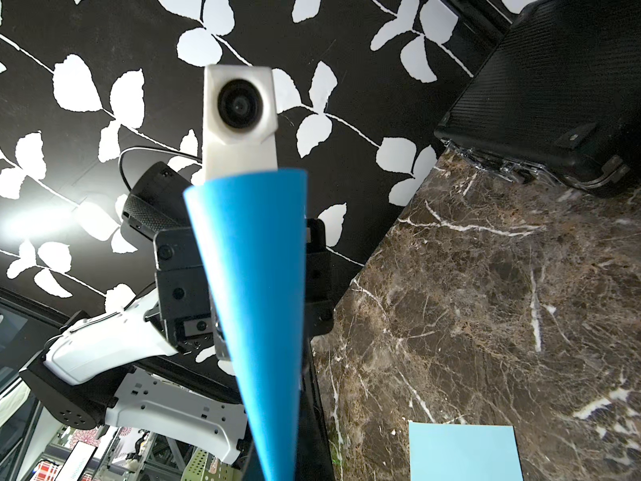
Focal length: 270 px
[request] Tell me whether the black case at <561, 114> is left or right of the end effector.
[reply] right
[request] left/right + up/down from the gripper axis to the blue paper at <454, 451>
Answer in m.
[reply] right 0.180, down 0.221
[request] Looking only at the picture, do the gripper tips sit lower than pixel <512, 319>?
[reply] yes
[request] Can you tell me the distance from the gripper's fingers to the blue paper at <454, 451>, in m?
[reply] 0.303
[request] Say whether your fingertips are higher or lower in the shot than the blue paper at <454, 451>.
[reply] higher
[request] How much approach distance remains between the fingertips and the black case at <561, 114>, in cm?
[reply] 24.9
